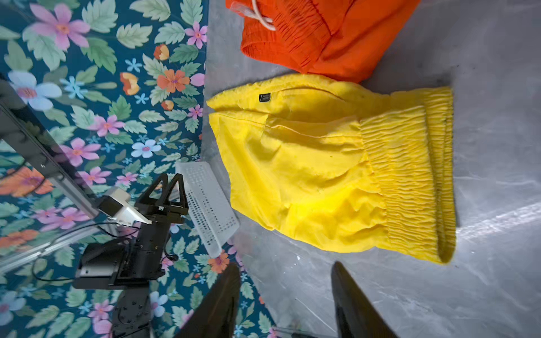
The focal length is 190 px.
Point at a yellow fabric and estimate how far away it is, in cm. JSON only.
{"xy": [337, 156], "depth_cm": 20.4}
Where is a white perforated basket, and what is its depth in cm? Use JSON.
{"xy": [215, 221], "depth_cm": 64.8}
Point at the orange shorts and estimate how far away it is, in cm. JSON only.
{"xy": [333, 38], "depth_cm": 22.2}
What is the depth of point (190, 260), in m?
0.864
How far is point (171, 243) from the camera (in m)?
0.869
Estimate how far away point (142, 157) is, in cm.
67.6
